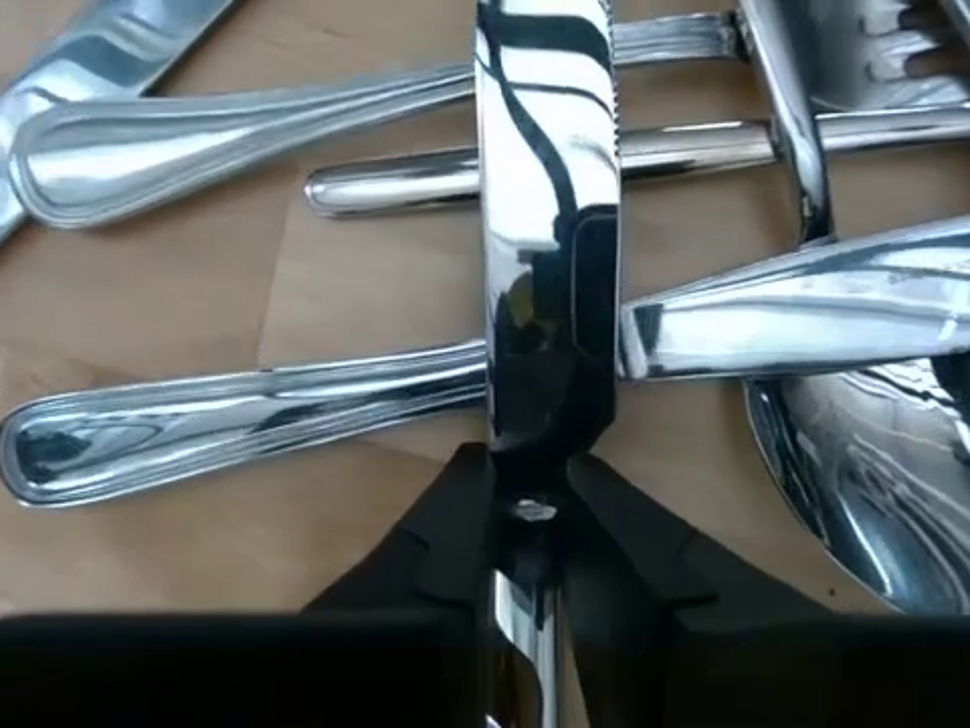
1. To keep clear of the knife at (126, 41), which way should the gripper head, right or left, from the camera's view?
right
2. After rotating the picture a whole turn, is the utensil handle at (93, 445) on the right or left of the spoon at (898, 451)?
left
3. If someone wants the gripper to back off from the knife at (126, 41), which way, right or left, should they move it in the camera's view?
right
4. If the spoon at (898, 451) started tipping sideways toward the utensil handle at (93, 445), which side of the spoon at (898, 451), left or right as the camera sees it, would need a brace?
left
